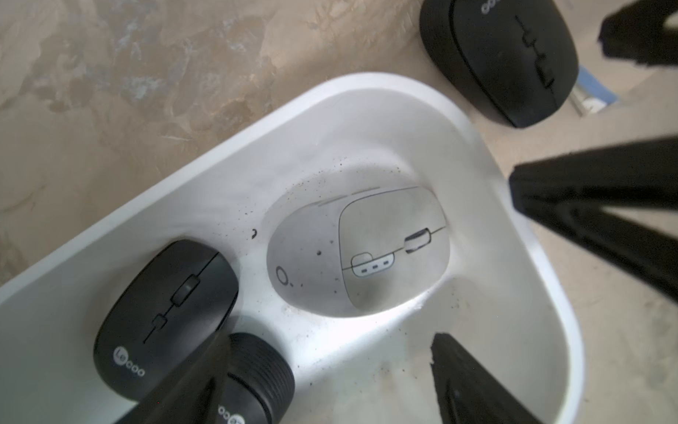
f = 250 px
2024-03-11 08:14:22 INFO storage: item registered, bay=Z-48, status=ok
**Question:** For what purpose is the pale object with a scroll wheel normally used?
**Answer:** Controlling a computer's pointer

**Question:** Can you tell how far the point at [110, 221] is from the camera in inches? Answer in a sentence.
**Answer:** The distance from the camera to the point at [110, 221] is 3.9 in.

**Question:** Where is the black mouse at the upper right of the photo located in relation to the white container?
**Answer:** The black mouse is outside the white container, next to its rim.

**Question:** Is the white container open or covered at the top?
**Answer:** The white container is open at the top.

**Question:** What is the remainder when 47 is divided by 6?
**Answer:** The remainder is 5.

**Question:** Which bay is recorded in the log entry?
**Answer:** Bay Z-48

